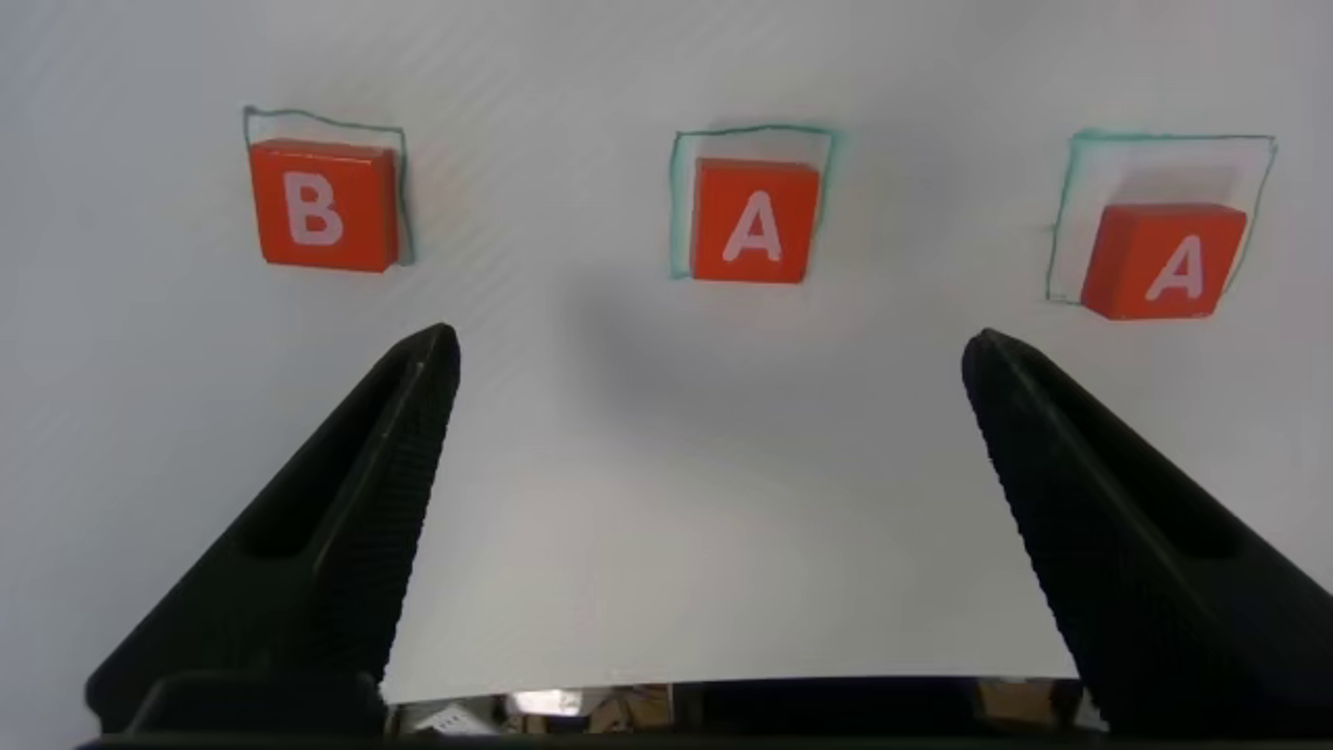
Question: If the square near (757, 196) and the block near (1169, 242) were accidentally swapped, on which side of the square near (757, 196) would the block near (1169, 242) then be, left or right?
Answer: left

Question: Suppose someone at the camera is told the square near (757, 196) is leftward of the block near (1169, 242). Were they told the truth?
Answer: yes

